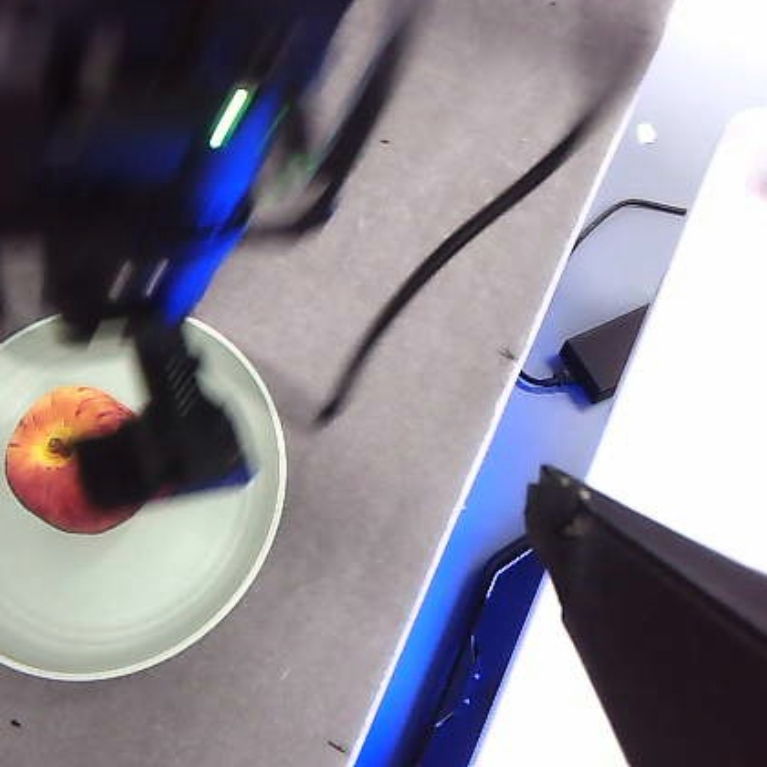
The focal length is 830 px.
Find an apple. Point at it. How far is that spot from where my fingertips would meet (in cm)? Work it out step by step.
Where the fingertips would meet: at (261, 497), depth: about 13.3 cm
Apple: at (42, 475), depth: about 40.2 cm
Forward = object depth - fingertip depth = 40.2 - 13.3 = 26.9 cm
Right of the fingertips: about -10.6 cm
Down from the fingertips: about 4.4 cm
Distance = sqrt(forward^2 + right^2 + down^2) = sqrt(26.9^2 + (-10.6)^2 + 4.4^2) = 29.2 cm
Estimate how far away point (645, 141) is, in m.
1.380
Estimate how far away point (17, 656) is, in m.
0.412
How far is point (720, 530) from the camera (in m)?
0.409
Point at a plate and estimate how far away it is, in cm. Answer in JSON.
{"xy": [68, 607], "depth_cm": 43.4}
